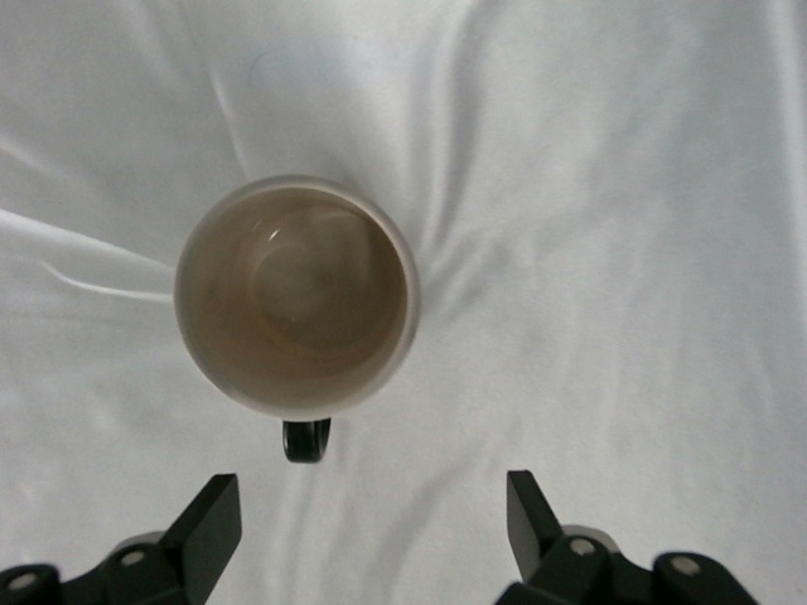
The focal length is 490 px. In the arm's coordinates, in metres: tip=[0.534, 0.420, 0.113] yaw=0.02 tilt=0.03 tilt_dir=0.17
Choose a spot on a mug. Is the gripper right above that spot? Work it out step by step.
Mug: at (296, 296)
Spot straight below the gripper: (378, 389)
Offset right in the picture: about -0.043 m
Offset up in the picture: about 0.053 m
Picture right, in the arm's axes = (cos(yaw), sin(yaw)) = (cos(0.02), sin(0.02)) = (1.000, 0.020)
Picture up, in the arm's axes = (-sin(yaw), cos(yaw)) = (-0.020, 1.000)
Move = offset right * picture right + offset up * picture up = -0.043 * (1.000, 0.020) + 0.053 * (-0.020, 1.000) = (-0.044, 0.052) m
New position = tip + move = (0.534, 0.420) + (-0.044, 0.052) = (0.490, 0.472) m
Length of the move = sqrt((-0.044)^2 + 0.052^2) = 0.068 m
Lined up (within 0.02 m)? 0.068 >= 0.02, so no
